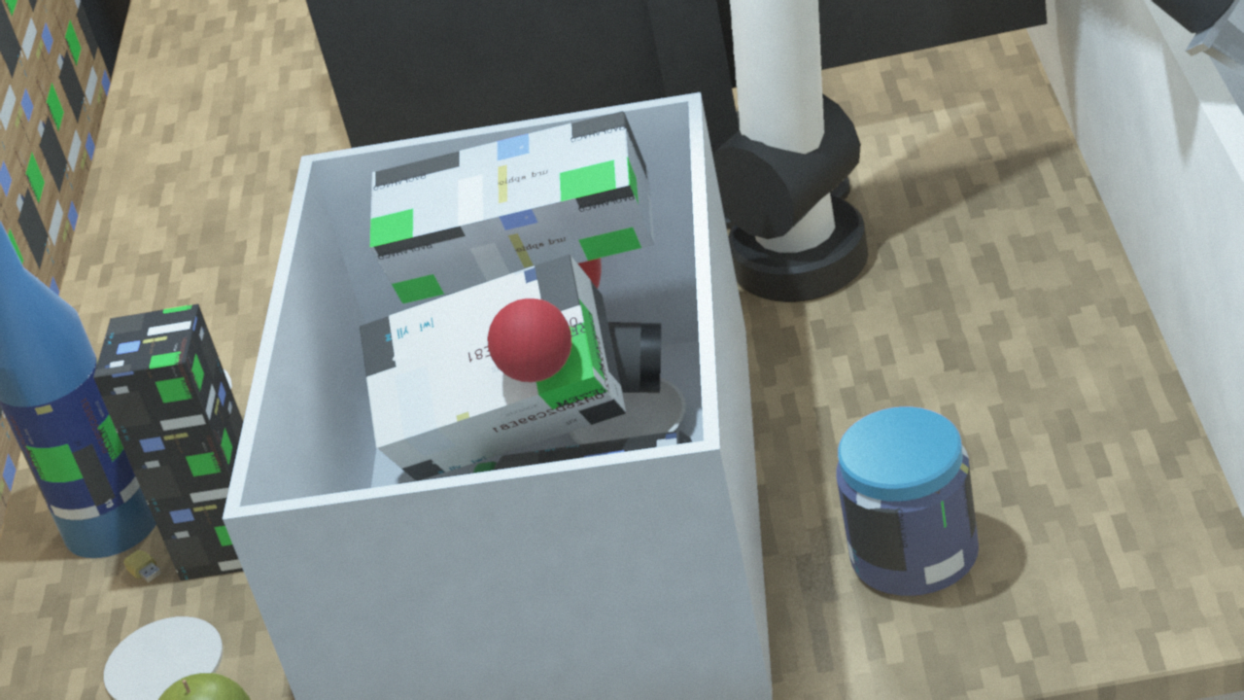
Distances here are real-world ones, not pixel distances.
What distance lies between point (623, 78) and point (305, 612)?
647 mm

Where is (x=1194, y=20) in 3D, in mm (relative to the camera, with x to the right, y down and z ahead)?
(339, -195, 1283)

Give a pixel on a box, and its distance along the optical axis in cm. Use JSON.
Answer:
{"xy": [461, 385], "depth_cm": 148.7}

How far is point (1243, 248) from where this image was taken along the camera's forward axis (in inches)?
51.20

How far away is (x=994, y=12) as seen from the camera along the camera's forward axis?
1807mm

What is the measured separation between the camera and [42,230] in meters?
2.42

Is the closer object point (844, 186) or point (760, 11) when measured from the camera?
point (760, 11)

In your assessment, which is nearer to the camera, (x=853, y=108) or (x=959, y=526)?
(x=959, y=526)

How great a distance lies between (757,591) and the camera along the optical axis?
140.2 centimetres

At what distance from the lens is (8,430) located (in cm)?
219.6

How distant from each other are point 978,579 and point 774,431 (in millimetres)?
223

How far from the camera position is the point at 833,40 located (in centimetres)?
181.1

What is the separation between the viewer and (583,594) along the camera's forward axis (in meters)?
1.33

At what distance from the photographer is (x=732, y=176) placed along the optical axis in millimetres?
1680

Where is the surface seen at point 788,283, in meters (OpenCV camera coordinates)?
(0.131, -0.052, 1.708)

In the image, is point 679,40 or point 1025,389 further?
point 679,40

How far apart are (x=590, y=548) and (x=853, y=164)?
1.717ft

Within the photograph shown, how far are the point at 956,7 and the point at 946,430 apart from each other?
0.52 metres
